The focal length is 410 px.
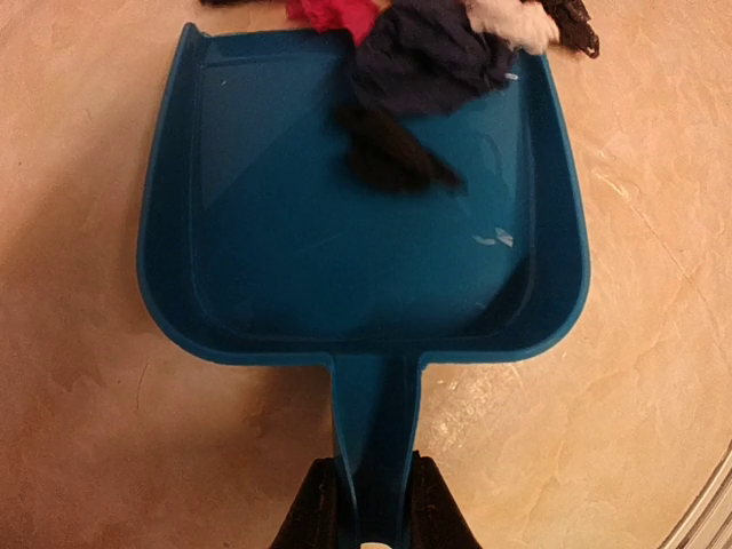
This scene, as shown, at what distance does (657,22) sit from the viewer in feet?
0.453

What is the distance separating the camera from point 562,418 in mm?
121

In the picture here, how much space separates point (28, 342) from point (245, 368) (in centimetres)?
8.7

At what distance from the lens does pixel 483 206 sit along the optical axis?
11.8 centimetres

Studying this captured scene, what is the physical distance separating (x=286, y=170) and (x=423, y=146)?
4.2cm

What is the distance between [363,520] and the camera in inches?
3.01

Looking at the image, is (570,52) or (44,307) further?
(570,52)

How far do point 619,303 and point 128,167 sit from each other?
17.7cm

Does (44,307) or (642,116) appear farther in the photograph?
(642,116)

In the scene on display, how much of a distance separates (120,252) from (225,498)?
87 mm

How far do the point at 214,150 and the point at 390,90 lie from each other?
5.7 cm

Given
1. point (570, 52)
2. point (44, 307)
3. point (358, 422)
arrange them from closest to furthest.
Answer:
point (358, 422) < point (44, 307) < point (570, 52)

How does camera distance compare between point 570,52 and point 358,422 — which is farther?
point 570,52

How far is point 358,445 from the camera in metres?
0.081

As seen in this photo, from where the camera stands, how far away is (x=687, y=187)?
0.132 m

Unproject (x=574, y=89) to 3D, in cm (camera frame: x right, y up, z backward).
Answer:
(7.9, 7.1, -13.0)

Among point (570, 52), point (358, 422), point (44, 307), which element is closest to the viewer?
point (358, 422)

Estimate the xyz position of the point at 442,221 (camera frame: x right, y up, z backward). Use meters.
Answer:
(0.022, 0.016, -0.117)

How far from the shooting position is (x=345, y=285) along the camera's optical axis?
0.114 meters

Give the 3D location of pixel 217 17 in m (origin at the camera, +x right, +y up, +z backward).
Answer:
(-0.055, 0.095, -0.121)

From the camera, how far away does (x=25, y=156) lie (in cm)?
11.3

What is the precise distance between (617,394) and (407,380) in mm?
93

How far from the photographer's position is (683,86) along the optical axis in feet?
0.446
